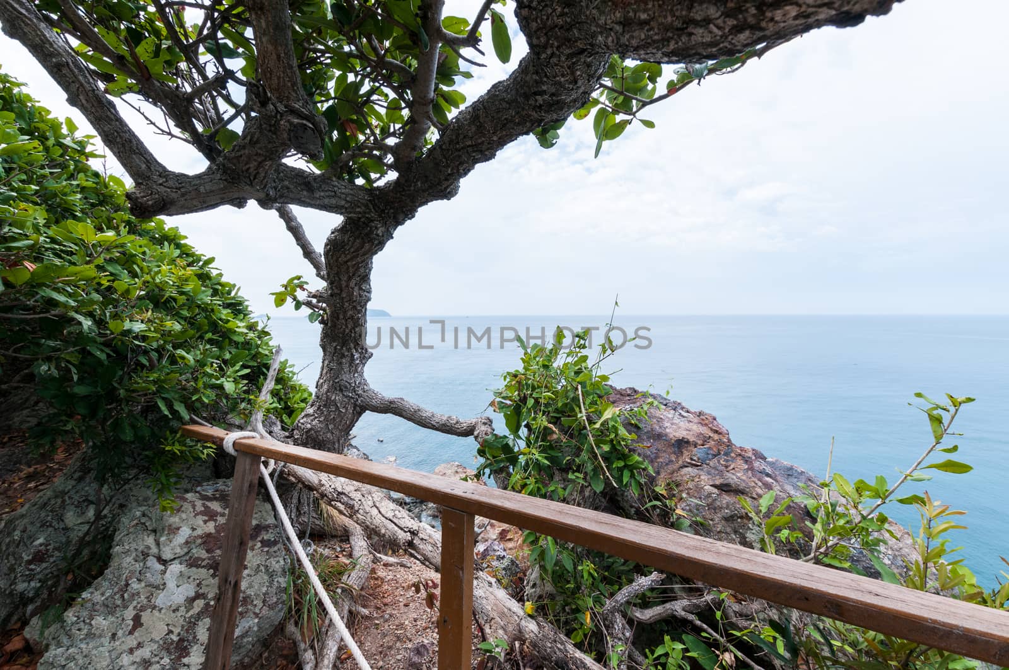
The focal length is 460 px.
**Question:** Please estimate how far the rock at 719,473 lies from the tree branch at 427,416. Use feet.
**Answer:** 5.3

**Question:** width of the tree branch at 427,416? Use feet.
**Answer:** 0.3

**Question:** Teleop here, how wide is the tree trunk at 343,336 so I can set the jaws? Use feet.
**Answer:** 0.8

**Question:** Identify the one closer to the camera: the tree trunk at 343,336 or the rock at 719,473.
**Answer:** rock

